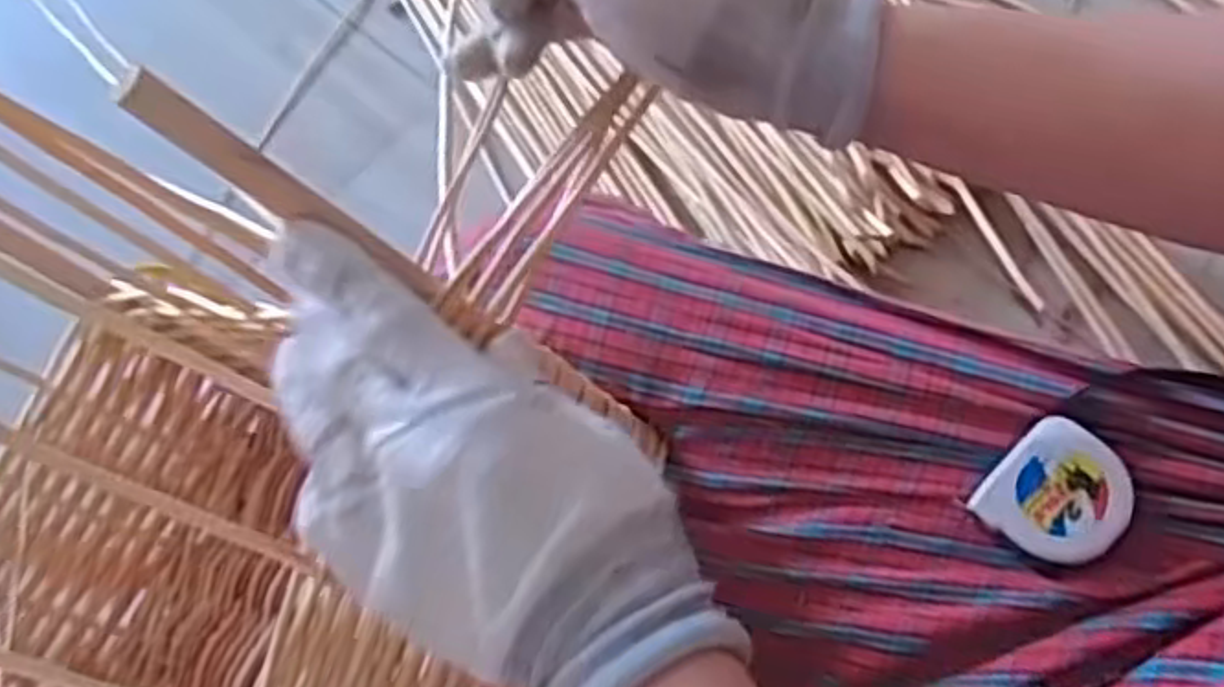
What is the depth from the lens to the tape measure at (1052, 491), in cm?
45.2
